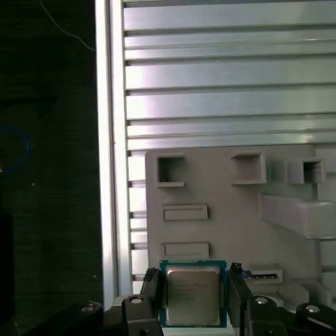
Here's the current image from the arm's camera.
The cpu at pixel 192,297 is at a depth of 14.8 centimeters.
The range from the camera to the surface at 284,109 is 36.0 centimeters.
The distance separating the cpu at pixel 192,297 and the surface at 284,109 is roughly 29.4 centimeters.
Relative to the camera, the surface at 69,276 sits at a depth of 120.5 centimeters.
